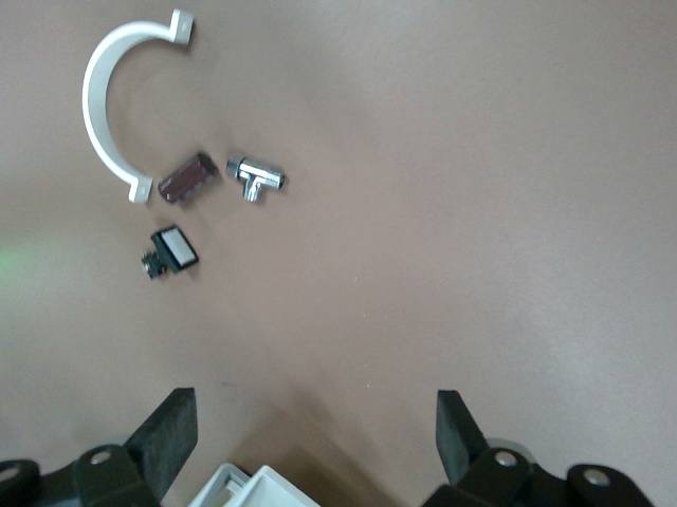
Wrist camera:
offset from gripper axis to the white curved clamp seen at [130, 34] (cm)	left by 20.3 and up by 26.5
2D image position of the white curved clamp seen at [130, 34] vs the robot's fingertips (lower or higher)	higher
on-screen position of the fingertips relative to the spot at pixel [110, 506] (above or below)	above
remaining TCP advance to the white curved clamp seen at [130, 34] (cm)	26.8
